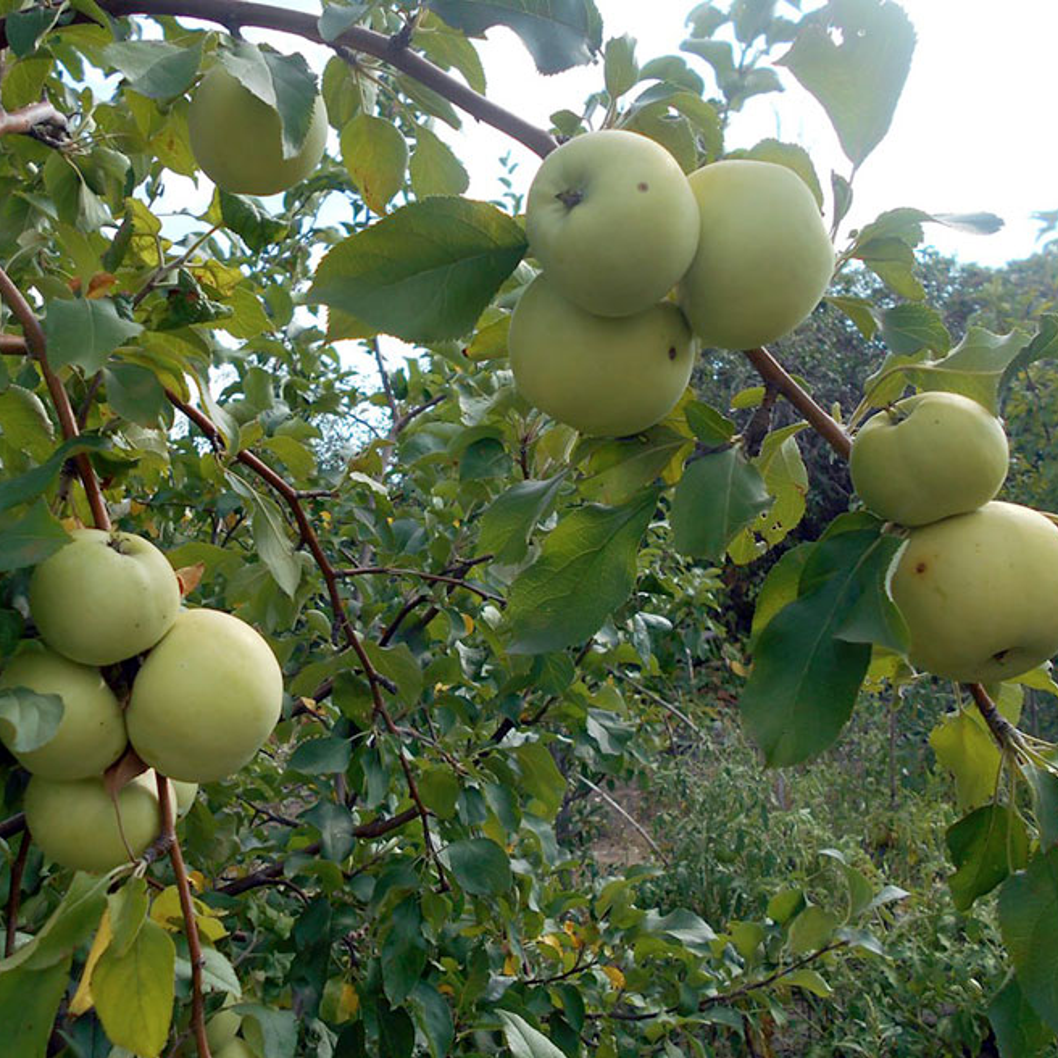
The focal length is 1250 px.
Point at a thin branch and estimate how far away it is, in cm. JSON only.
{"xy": [36, 352], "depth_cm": 51.4}
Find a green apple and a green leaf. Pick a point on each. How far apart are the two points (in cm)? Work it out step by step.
Green apple: pixel (987, 592), depth ≈ 44.9 cm
Green leaf: pixel (423, 268), depth ≈ 45.5 cm
Offset across the image ≈ 23.4 cm
Depth offset = 45.5 − 44.9 = 0.6 cm
Distance = √(offset across the image² + depth offset²) = √(23.4² + 0.6²) = 23.4 cm
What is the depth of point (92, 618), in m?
0.451
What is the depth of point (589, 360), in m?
0.438
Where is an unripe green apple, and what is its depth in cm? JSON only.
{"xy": [753, 255], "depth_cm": 42.4}
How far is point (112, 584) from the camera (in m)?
0.452
